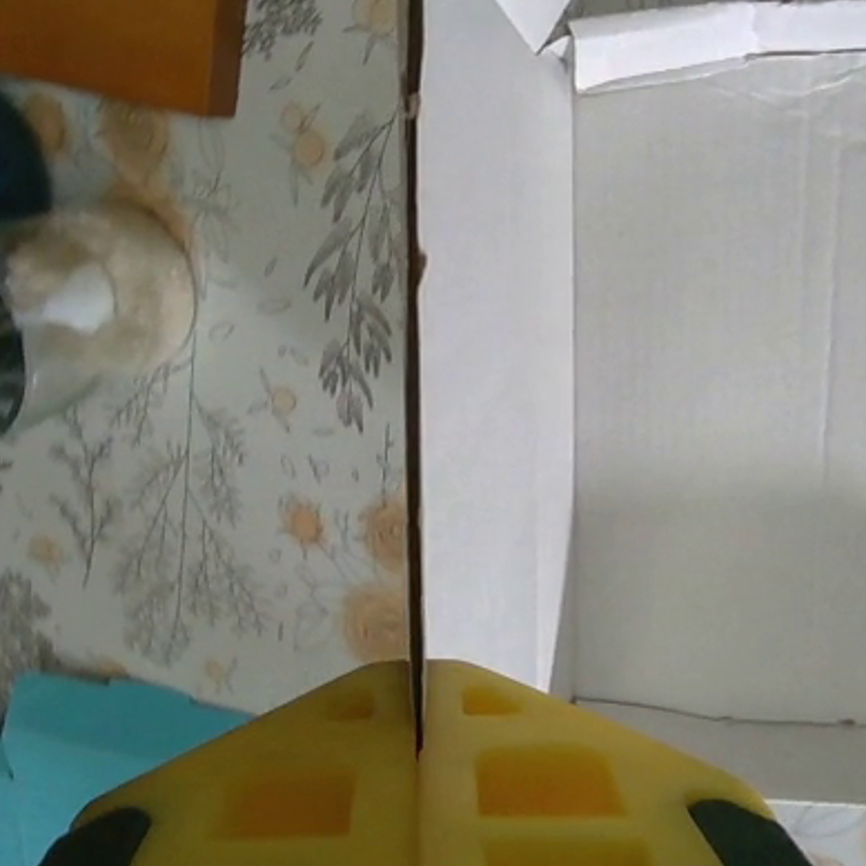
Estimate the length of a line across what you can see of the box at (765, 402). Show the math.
Real span ≈ 21.0 cm
Endpoints: (765, 5), (765, 791)
Apparent span = 791 − 5 = 786 px
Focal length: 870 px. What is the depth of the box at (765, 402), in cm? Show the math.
Distance = focal length × real span ÷ apparent span = 870 × 21.0 ÷ 786 = 23.2 cm
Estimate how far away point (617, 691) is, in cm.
27.2
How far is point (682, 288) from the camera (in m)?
0.243
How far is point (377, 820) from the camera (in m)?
0.063
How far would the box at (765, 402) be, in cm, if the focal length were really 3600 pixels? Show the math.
Distance = focal length × real span ÷ apparent span = 3600 × 21.0 ÷ 786 = 96.2 cm
